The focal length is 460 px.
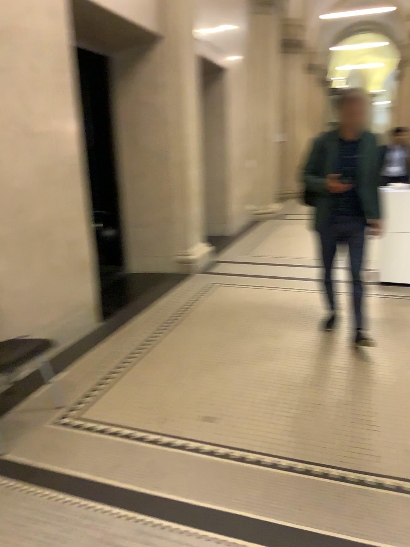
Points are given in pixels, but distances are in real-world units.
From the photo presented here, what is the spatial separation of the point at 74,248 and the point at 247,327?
1.59m

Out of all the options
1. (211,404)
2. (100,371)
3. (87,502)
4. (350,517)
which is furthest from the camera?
(100,371)

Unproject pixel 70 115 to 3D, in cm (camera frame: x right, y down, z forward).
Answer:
(-103, -119, 347)

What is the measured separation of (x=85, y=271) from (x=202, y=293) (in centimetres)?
149

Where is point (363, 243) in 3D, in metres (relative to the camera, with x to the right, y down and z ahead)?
(1.19, -0.21, 3.47)

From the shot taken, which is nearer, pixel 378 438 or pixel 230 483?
pixel 230 483

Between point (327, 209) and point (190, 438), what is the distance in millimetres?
1986

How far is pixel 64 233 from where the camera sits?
3598 millimetres

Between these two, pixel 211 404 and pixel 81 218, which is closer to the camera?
pixel 211 404

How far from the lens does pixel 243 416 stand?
8.60 feet

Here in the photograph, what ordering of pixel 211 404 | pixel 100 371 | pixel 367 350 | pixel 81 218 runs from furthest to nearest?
1. pixel 81 218
2. pixel 367 350
3. pixel 100 371
4. pixel 211 404

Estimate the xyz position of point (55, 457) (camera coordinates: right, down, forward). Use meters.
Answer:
(-0.76, 0.94, 2.31)

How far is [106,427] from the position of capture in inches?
100

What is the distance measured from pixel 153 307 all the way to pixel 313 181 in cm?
196

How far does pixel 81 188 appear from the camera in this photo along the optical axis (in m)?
3.63

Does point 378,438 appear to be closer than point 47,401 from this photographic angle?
Yes

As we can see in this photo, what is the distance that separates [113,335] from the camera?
3832 mm

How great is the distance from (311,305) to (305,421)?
199 centimetres

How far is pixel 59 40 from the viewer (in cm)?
335

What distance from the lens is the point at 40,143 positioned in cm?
345

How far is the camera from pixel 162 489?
2.07 m

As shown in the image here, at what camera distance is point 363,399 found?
109 inches

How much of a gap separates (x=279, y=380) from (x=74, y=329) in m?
1.72
